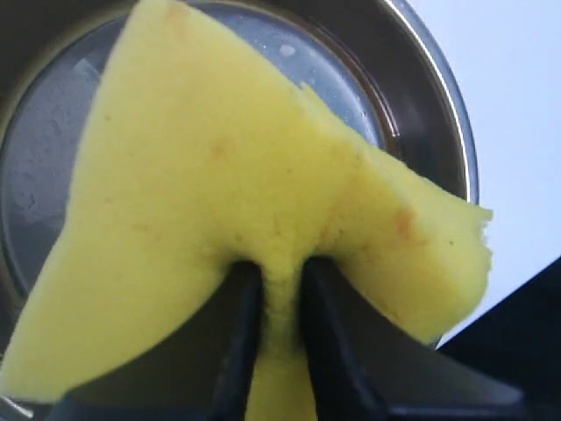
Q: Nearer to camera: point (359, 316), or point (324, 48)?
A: point (359, 316)
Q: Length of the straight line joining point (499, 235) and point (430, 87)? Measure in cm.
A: 10.7
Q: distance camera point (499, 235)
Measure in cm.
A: 23.9
